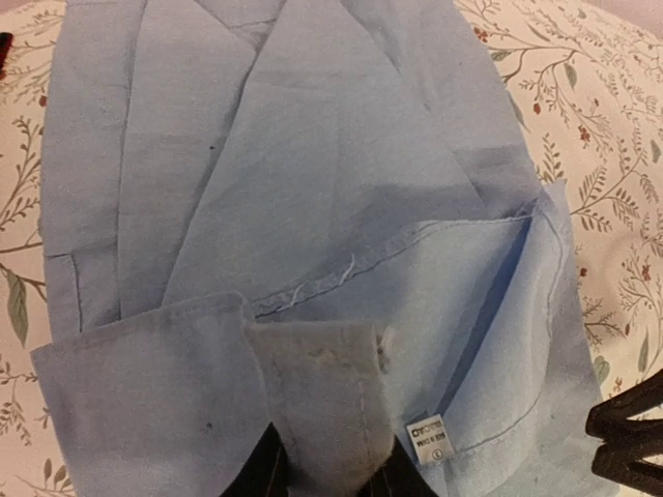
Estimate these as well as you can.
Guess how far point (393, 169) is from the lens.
I'd say 0.153 m.
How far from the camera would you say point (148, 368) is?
It's 0.120 m away.
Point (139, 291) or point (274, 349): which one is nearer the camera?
Point (274, 349) is closer to the camera.
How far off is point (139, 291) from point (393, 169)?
Around 0.121 m.
